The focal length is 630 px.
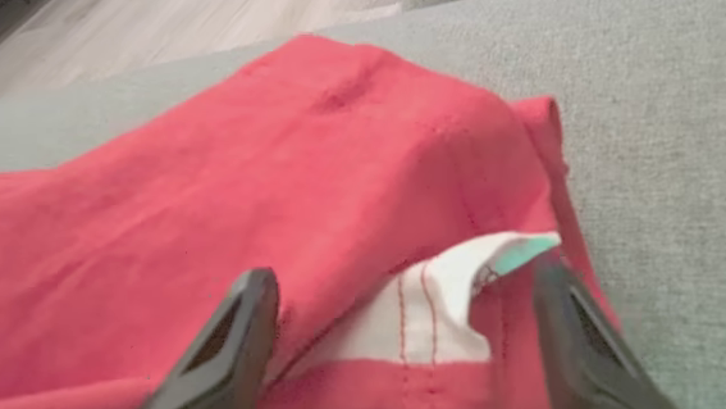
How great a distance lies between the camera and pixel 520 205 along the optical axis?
12.3cm

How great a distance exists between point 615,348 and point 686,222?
85mm

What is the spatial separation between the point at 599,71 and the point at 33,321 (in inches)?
7.36

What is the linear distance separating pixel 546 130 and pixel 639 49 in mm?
117

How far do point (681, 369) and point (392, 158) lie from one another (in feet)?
0.251

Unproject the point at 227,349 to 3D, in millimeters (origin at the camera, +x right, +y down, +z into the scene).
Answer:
(-19, 21, 90)

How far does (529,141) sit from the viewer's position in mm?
124

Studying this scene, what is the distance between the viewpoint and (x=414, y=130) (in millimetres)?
121

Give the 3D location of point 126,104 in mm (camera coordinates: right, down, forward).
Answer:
(-134, -56, 369)

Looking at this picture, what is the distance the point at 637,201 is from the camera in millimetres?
166

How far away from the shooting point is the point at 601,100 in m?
0.204

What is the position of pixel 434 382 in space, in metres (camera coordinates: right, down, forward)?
(0.012, 0.030, 0.103)

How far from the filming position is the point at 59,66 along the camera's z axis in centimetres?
169.9

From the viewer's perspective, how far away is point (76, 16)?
197.6 cm

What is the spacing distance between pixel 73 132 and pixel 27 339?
0.273 m

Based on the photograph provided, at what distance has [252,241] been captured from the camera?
12.1cm

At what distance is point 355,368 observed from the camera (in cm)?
10.5
